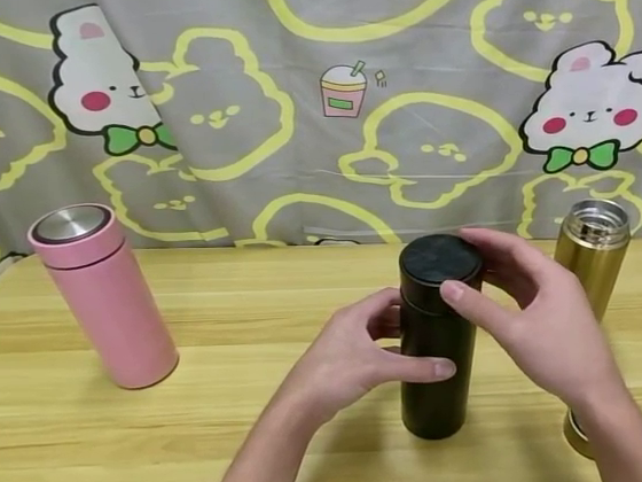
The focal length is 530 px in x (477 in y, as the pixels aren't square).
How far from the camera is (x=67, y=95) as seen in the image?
65.2 centimetres

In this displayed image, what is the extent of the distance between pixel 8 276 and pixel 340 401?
0.551 meters

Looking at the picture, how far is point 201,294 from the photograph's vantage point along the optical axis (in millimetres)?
708

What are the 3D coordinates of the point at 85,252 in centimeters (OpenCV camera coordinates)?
(-19.1, 0.8, 49.6)

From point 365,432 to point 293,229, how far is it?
0.328m

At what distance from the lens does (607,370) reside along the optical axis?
11.97 inches

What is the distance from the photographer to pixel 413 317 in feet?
1.405

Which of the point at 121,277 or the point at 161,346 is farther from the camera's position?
the point at 161,346

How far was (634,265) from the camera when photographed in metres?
0.670

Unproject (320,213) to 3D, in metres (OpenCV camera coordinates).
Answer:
(0.001, -0.042, 0.750)

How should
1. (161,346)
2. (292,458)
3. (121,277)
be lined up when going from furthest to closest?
1. (161,346)
2. (121,277)
3. (292,458)

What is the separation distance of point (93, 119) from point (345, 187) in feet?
1.006

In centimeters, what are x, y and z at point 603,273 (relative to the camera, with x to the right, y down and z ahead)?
(26.7, 3.7, 47.3)

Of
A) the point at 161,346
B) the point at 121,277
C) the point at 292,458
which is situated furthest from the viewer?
the point at 161,346

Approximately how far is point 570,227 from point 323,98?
339mm

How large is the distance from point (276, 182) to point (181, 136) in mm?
132

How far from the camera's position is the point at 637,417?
298 millimetres

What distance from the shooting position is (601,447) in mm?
307

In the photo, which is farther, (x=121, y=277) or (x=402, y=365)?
(x=121, y=277)

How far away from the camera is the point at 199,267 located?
29.37 inches

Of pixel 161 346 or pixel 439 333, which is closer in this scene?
pixel 439 333

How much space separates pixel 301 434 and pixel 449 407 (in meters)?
0.151

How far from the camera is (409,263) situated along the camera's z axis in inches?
19.39
